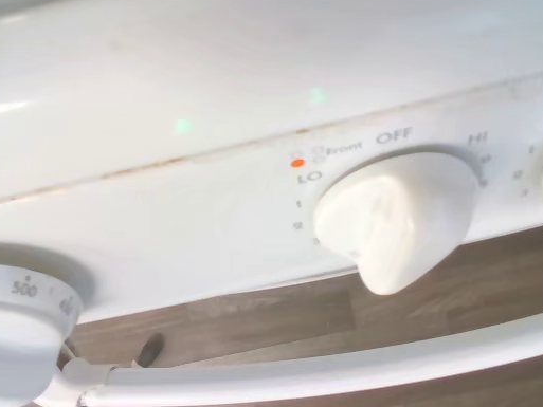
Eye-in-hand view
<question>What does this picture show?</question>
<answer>It shows a close-up of a stove's control panel with knobs, a long handle below it and a wood-look floor underneath.</answer>
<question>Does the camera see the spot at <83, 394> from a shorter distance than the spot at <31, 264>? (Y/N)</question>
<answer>N.</answer>
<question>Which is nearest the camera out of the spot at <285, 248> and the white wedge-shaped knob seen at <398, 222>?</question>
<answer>The white wedge-shaped knob seen at <398, 222> is closer to the camera.</answer>
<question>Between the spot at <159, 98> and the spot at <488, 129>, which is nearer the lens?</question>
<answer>The spot at <159, 98> is the nearer one.</answer>
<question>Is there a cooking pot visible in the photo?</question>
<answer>No, there isn't.</answer>
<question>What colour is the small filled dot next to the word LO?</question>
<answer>Orange-red</answer>
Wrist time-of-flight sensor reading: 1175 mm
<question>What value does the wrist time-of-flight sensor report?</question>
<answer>The wrist time-of-flight sensor reports 1175 mm.</answer>
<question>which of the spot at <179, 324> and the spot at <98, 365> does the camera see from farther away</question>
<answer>The spot at <179, 324> is deeper.</answer>
